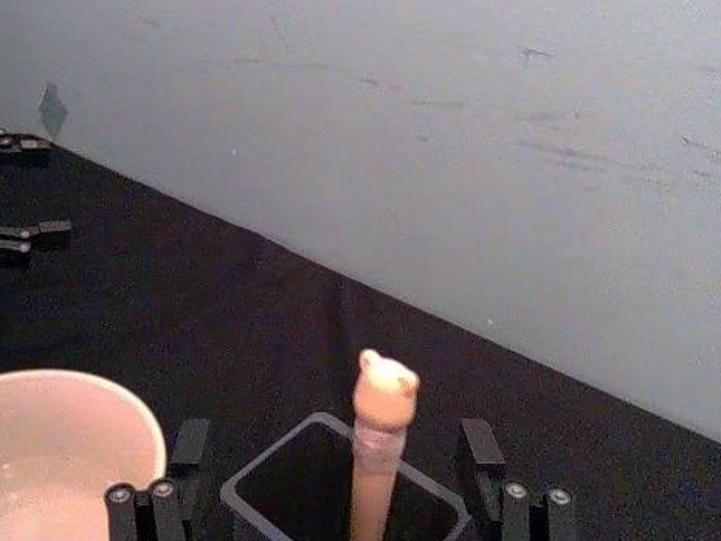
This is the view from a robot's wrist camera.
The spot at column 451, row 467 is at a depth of 37 centimetres.
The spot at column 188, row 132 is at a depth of 63 centimetres.
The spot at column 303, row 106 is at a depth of 53 centimetres.
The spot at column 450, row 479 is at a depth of 37 centimetres.
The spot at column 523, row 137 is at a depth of 43 centimetres.
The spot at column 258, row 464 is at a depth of 20 centimetres.
